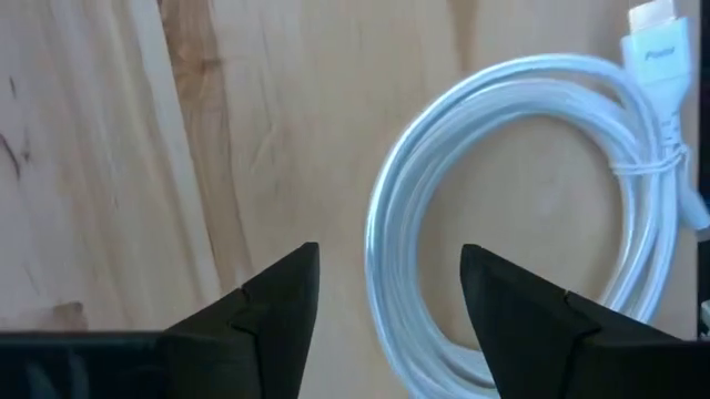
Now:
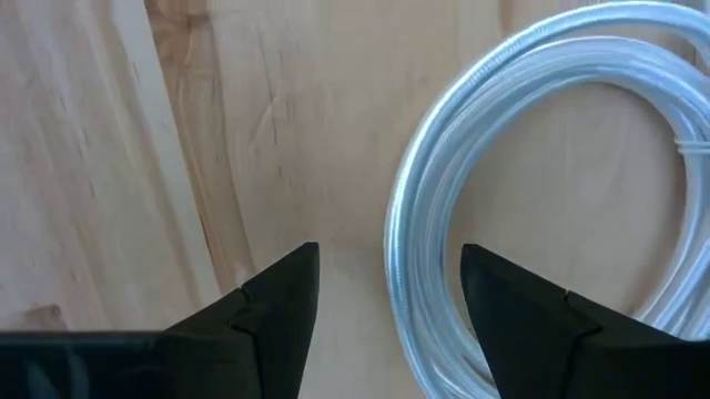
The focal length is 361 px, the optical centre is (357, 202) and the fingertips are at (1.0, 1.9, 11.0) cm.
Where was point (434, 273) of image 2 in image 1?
[406, 275]
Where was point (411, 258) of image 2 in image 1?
[385, 261]
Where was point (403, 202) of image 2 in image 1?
[377, 212]
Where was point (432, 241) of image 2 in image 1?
[404, 247]
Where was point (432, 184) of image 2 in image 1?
[404, 196]
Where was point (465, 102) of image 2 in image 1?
[427, 132]
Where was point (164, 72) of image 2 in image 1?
[181, 105]
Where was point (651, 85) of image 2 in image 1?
[583, 119]
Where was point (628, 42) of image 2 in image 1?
[560, 84]
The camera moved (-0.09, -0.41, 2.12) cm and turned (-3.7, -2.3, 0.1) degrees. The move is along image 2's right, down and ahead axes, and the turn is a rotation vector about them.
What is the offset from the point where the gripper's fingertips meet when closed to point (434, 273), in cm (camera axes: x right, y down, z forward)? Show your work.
In image 1: (406, 275)
Lens distortion: small
Corrected for the turn = (406, 275) rotated by (3.7, 2.3, -0.1) degrees = (420, 251)
Shift in y = 251 − 273 = -22 px
Pixels from centre = 251 − 202 = 49 px
Depth = (focal length × move down − pixels from centre × move ahead) ÷ shift = (361 × (-0.41) − 49 × 2.12) ÷ (-22) = (-148.01 − 103.88) ÷ (-22) = -251.89 ÷ (-22) = 11.4 cm
Right of the camera = (x − centre x) × depth ÷ focal length = (434 − 357) × 11.4 ÷ 361 = 2.4 cm
Down from the camera = (y − centre y) × depth ÷ focal length = (273 − 202) × 11.4 ÷ 361 = 2.2 cm
From the fingertips = (right, down, depth) − fingertips = (2.4, 2.2, 11.4) − (1.0, 1.9, 11.0) = (1.4, 0.3, 0.4) cm
Between the fingers? yes
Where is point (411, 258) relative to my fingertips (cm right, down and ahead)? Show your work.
In image 1: (385, 261)
Lens distortion: small
Corrected for the turn = (385, 261) rotated by (3.7, 2.3, -0.1) degrees = (399, 237)
Shift in y = 237 − 258 = -21 px
Pixels from centre = 237 − 202 = 35 px
Depth = (focal length × move down − pixels from centre × move ahead) ÷ shift = (361 × (-0.41) − 35 × 2.12) ÷ (-21) = (-148.01 − 74.2) ÷ (-21) = -222.21 ÷ (-21) = 10.6 cm
Right of the camera = (x − centre x) × depth ÷ focal length = (411 − 357) × 10.6 ÷ 361 = 1.6 cm
Down from the camera = (y − centre y) × depth ÷ focal length = (258 − 202) × 10.6 ÷ 361 = 1.6 cm
From the fingertips = (right, down, depth) − fingertips = (1.6, 1.6, 10.6) − (1.0, 1.9, 11.0) = (0.6, -0.3, -0.4) cm
Between the fingers? yes
